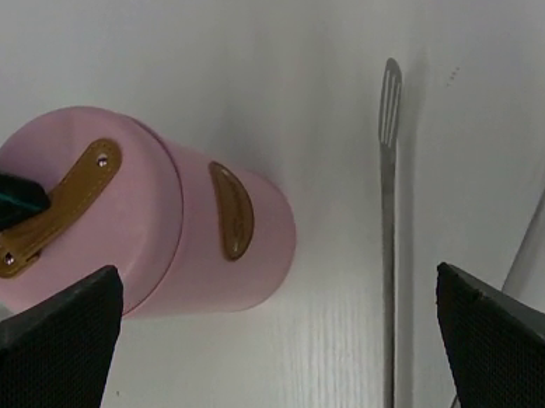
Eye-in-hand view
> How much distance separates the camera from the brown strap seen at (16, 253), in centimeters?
Around 25.3 cm.
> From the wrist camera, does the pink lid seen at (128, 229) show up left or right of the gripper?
Left.
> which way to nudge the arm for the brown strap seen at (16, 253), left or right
Left.
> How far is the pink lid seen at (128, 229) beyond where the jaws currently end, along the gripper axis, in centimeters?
Around 6.7 cm.
